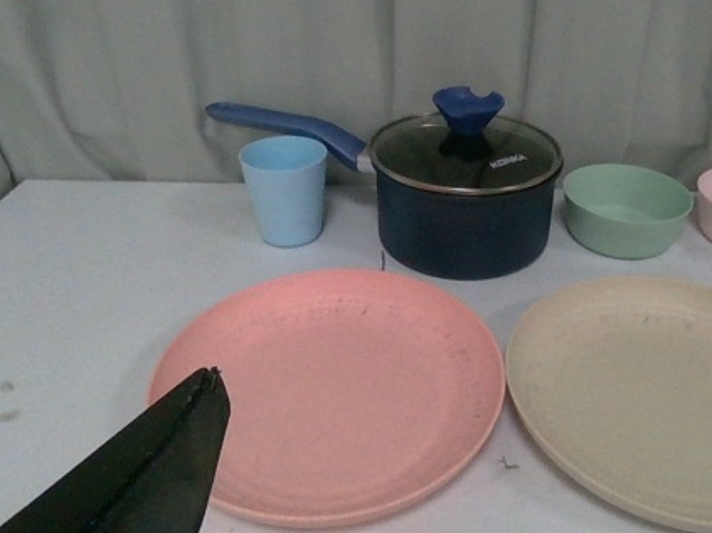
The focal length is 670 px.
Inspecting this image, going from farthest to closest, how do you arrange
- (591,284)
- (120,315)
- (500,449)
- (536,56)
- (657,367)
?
(536,56)
(120,315)
(591,284)
(657,367)
(500,449)

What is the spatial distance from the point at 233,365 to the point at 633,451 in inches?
10.72

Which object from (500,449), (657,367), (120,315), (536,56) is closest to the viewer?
(500,449)

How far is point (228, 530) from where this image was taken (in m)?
0.38

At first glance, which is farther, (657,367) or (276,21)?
(276,21)

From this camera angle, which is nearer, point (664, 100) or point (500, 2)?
point (500, 2)

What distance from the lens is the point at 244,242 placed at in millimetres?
635

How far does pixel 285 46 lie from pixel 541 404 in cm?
39.0

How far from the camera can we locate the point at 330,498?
38.9 centimetres

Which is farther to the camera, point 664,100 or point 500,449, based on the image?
point 664,100

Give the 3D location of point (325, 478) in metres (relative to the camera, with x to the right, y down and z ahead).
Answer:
(-0.017, 0.123, 0.401)

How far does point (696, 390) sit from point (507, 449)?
141mm

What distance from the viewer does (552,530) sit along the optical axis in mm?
366

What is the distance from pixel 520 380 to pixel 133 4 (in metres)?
0.46

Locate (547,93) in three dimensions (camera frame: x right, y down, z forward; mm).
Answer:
(183, -165, 618)

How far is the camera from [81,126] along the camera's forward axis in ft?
2.28

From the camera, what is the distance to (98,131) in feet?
2.29

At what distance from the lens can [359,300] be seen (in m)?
0.53

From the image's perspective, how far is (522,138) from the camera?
0.57m

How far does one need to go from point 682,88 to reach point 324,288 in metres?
0.40

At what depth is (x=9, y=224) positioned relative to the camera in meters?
0.68

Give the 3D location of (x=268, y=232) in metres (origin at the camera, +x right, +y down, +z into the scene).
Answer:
(-0.078, -0.031, 0.619)

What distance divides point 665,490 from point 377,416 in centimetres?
17.8
